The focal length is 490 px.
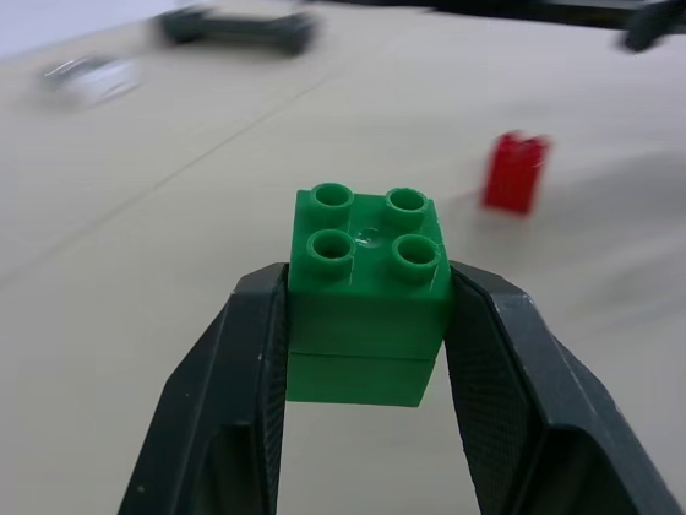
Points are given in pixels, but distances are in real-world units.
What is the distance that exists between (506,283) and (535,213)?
0.759 ft

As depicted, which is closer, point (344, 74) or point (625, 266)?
point (625, 266)

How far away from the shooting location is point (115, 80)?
0.475 m

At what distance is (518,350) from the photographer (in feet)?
0.218

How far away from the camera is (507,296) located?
77 mm

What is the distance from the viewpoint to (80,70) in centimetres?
46.6

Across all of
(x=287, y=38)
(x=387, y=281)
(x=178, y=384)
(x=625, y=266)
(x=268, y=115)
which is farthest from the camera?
(x=287, y=38)

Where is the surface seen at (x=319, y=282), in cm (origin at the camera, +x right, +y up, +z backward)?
(-0.4, -0.5, -9.0)

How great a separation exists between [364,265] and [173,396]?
0.044 meters

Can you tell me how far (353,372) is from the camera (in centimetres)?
10.4

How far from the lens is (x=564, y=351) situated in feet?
0.221

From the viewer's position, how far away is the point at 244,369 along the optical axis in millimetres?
65

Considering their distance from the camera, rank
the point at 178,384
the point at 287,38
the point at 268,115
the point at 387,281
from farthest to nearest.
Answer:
the point at 287,38
the point at 268,115
the point at 387,281
the point at 178,384

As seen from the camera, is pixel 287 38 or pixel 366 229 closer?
pixel 366 229

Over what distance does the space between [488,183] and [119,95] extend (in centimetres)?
36.8

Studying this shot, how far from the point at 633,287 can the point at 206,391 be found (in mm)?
242

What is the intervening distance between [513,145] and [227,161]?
19.9 centimetres

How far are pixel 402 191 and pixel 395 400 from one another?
0.153ft

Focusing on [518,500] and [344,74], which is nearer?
[518,500]

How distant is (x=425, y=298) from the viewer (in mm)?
89

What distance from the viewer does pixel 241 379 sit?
2.51 inches

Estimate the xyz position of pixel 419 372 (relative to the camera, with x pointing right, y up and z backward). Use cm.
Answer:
(1.6, -2.5, -10.5)

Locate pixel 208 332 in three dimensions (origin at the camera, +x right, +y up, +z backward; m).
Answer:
(-0.020, -0.011, -0.071)
